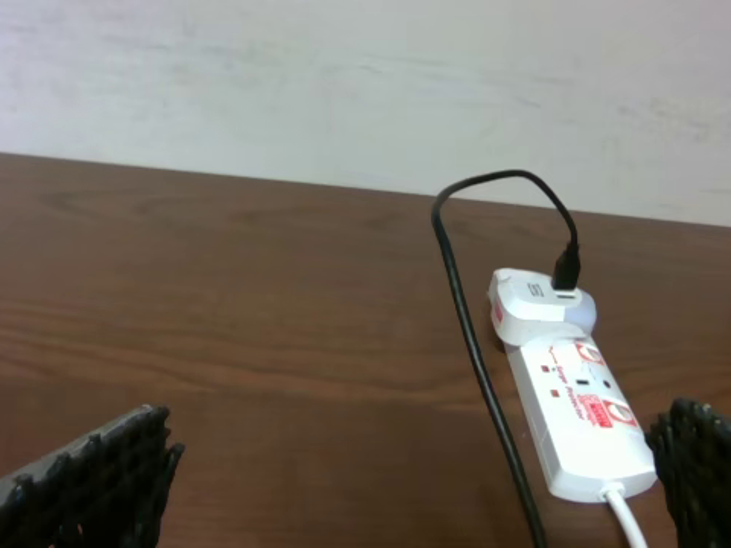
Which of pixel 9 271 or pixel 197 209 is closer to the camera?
pixel 9 271

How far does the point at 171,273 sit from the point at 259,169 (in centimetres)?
22.3

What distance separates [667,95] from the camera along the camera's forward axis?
0.53m

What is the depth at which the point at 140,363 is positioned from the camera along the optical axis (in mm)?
334

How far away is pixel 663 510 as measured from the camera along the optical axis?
10.08 inches

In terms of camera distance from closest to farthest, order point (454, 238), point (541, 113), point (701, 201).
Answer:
point (454, 238) → point (541, 113) → point (701, 201)

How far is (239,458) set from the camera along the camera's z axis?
0.28 meters

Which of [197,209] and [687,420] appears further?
[197,209]

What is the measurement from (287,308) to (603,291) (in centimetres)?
28.6

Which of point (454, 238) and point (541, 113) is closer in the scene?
point (454, 238)

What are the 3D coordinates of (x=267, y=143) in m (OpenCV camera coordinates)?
(-0.114, -0.153, 0.590)

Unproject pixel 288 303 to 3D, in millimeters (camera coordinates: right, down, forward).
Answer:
(-60, 23, 398)

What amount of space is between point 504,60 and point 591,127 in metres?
0.13

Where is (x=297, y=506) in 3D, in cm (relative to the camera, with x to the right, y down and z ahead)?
(-3.4, 11.7, 25.3)

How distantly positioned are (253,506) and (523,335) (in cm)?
19.7

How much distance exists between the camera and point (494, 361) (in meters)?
0.35

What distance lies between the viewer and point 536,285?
351mm

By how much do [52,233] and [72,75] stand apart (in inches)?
7.97

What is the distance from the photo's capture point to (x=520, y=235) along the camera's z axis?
20.66 inches

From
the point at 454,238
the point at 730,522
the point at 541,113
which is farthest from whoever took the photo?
the point at 541,113

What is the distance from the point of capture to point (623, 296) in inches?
17.26

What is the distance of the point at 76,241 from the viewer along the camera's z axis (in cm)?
45.8

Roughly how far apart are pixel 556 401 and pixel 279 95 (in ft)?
1.45
